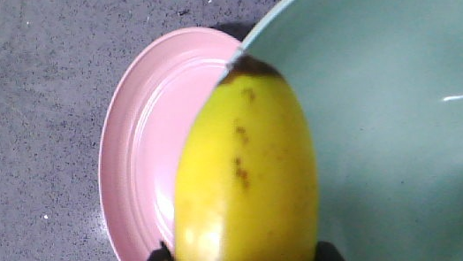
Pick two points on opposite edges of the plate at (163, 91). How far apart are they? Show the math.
Actual size ≈ 18.9 cm
Edge pixels: (115, 252), (190, 27)
Apparent size = √((190 - 115)² + (252 - 27)²) = 237 px
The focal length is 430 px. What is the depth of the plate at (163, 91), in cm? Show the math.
Distance = focal length · actual size / apparent size = 430 · 18.9 / 237 = 34.3 cm
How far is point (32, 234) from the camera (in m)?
0.522
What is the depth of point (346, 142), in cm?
21.8
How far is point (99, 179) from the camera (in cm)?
37.6
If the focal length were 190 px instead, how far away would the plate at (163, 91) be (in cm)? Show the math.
Distance = focal length · actual size / apparent size = 190 · 18.9 / 237 = 15.2 cm
